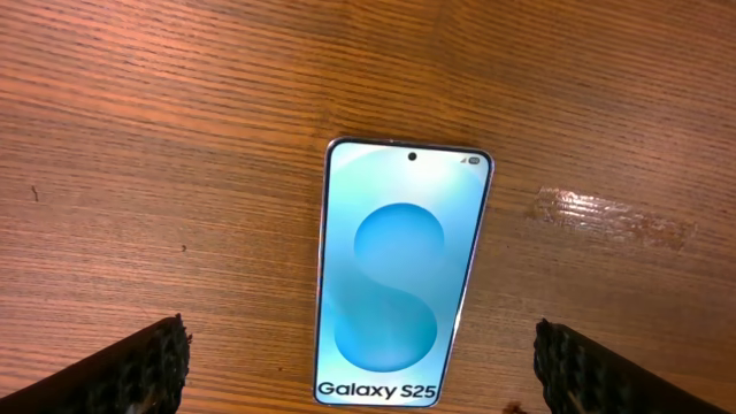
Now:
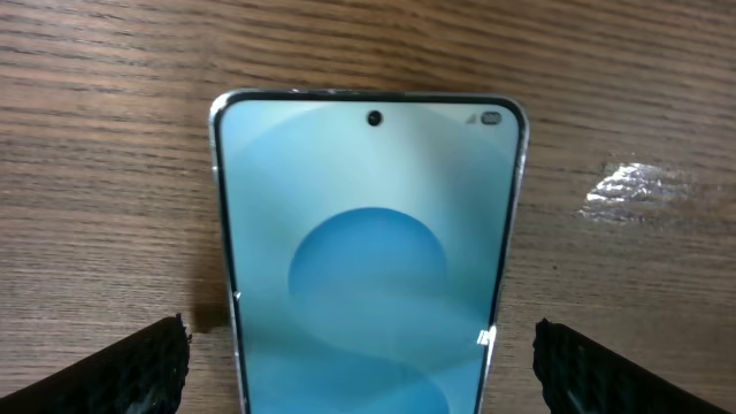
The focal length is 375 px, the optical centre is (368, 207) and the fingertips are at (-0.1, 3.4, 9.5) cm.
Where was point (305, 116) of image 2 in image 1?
[376, 153]
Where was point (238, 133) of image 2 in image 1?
[341, 159]
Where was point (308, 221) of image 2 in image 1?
[371, 208]
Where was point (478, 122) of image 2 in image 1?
[467, 162]
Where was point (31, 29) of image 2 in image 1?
[237, 97]
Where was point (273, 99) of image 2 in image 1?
[360, 142]
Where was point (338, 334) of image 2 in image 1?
[377, 274]
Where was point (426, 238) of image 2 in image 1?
[433, 222]
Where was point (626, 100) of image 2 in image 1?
[553, 153]
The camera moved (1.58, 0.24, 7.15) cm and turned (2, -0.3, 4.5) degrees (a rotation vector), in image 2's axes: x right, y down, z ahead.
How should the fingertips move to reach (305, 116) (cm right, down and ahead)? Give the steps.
Same point in image 1: (376, 153)
Lens distortion: small
Without the rotation = (376, 153) rotated by (-2, 0.3, -4.5) degrees = (374, 166)
Disparity in x = 374 - 305 = 69 px
Pixels from centre = 374 - 368 = 6 px
Depth = (focal length * move right - pixels from centre * move ahead) / disparity = (375 * 1.58 - 6 * 7.15) / 69 = (592.5 - 42.9) / 69 = 549.6 / 69 = 8.0 cm
Right of the camera = (x - centre x) * depth / focal length = (305 - 368) * 8.0 / 375 = -1.3 cm
Down from the camera = (y - centre y) * depth / focal length = (116 - 207) * 8.0 / 375 = -1.9 cm
From the fingertips = (right, down, depth) - fingertips = (-1.3, -1.9, 8.0) - (-0.1, 3.4, 9.5) = (-1.2, -5.3, -1.5) cm
Would the fingertips close on that exact spot? no
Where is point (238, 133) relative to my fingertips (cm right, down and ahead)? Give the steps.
Same point in image 1: (341, 159)
Lens distortion: small
Without the rotation = (341, 159) rotated by (-2, 0.3, -4.5) degrees = (340, 174)
Disparity in x = 340 - 238 = 102 px
Pixels from centre = 340 - 368 = -28 px
Depth = (focal length * move right - pixels from centre * move ahead) / disparity = (375 * 1.58 - (-28) * 7.15) / 102 = (592.5 - (-200.2)) / 102 = 792.7 / 102 = 7.8 cm
Right of the camera = (x - centre x) * depth / focal length = (238 - 368) * 7.8 / 375 = -2.7 cm
Down from the camera = (y - centre y) * depth / focal length = (133 - 207) * 7.8 / 375 = -1.5 cm
From the fingertips = (right, down, depth) - fingertips = (-2.7, -1.5, 7.8) - (-0.1, 3.4, 9.5) = (-2.6, -4.9, -1.7) cm
Would the fingertips close on that exact spot? no
